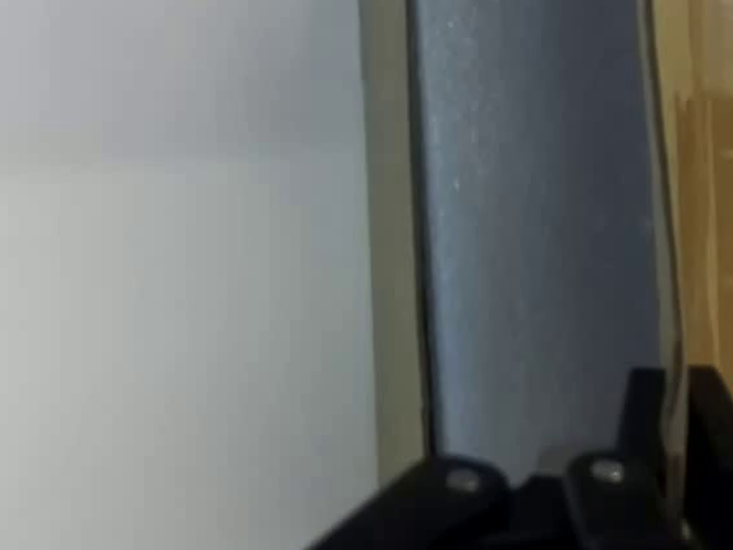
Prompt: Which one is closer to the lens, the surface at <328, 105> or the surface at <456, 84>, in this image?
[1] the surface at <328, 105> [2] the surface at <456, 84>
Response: [2] the surface at <456, 84>

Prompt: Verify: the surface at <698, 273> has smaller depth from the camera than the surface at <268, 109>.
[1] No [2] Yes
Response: [2] Yes

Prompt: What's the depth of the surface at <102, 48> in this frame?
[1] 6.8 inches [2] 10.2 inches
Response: [2] 10.2 inches

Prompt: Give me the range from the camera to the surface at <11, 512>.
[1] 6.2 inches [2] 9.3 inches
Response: [2] 9.3 inches

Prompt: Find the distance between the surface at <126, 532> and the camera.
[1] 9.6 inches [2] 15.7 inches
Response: [1] 9.6 inches

